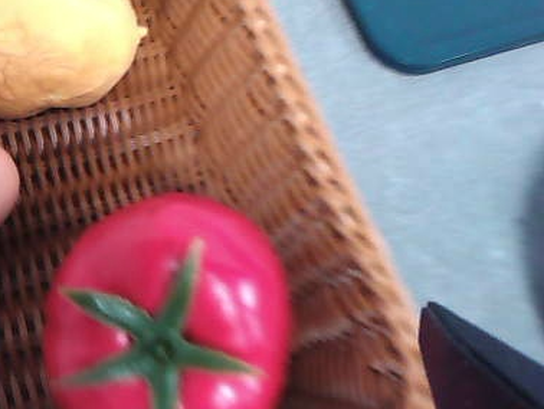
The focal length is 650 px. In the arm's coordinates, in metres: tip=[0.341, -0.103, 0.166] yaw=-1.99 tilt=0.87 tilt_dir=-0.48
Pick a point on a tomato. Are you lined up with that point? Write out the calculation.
Tomato: pixel (167, 330)
Going straight down, the gripper lands at: (200, 391)
Offset right in the image ≈ -0.010 m
Offset up in the image ≈ 0.014 m
Image right, in the arm's axes = (cos(yaw), sin(yaw)) = (cos(-1.99), sin(-1.99)) = (-0.407, -0.913)
Image up, in the arm's axes = (-sin(yaw), cos(yaw)) = (0.913, -0.407)
Move = offset right * image right + offset up * image up = -0.010 * (-0.407, -0.913) + 0.014 * (0.913, -0.407) = (0.017, 0.003) m
Target = tip + move = (0.341, -0.103) + (0.017, 0.003) = (0.358, -0.100) m
Distance to move = sqrt(0.017^2 + 0.003^2) = 0.017 m
Lined up (within 0.02 m)? 0.017 < 0.02, so yes
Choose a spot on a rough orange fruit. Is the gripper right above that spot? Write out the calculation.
Rough orange fruit: pixel (9, 26)
Going straight down, the gripper lands at: (200, 391)
Offset right in the image ≈ -0.068 m
Offset up in the image ≈ 0.123 m
Image right, in the arm's axes = (cos(yaw), sin(yaw)) = (cos(-1.99), sin(-1.99)) = (-0.407, -0.913)
Image up, in the arm's axes = (-sin(yaw), cos(yaw)) = (0.913, -0.407)
Move = offset right * image right + offset up * image up = -0.068 * (-0.407, -0.913) + 0.123 * (0.913, -0.407) = (0.140, 0.012) m
Target = tip + move = (0.341, -0.103) + (0.140, 0.012) = (0.481, -0.091) m
Distance to move = sqrt(0.140^2 + 0.012^2) = 0.141 m
Lined up (within 0.02 m)? 0.141 >= 0.02, so no
